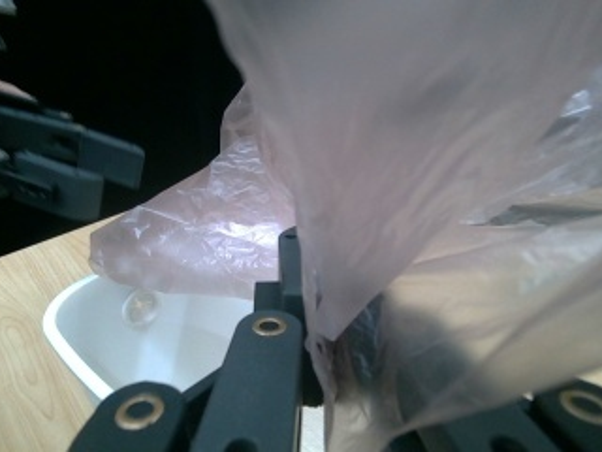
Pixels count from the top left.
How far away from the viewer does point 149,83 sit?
1.112 meters
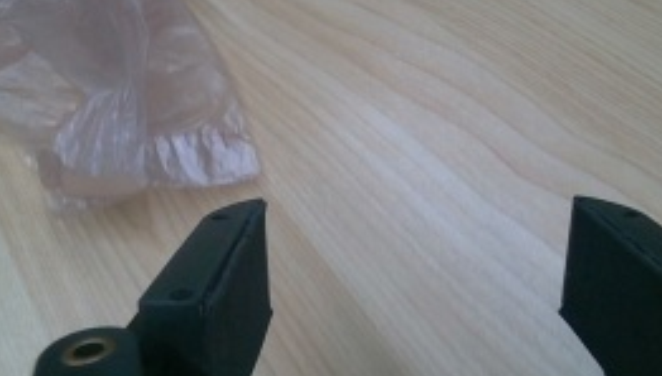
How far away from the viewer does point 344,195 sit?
0.181 meters
